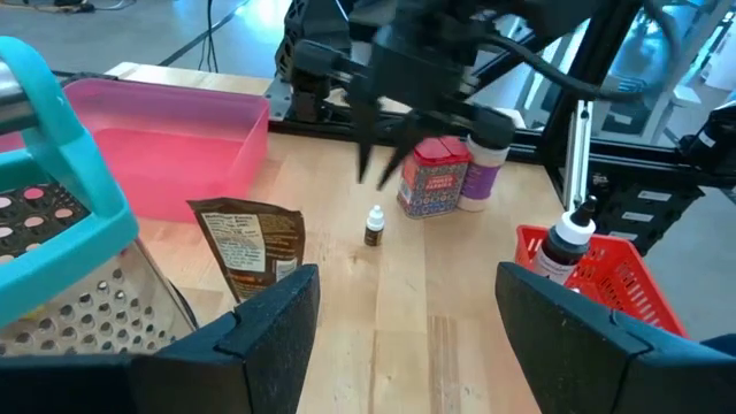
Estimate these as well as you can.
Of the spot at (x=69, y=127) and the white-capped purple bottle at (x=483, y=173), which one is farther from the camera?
the white-capped purple bottle at (x=483, y=173)
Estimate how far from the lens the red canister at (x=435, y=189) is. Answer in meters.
about 0.418 m
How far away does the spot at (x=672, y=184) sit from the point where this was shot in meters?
about 0.546 m
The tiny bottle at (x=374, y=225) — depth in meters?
about 0.382 m
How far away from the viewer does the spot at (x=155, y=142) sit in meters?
about 0.507 m
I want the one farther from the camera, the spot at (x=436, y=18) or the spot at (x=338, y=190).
the spot at (x=338, y=190)
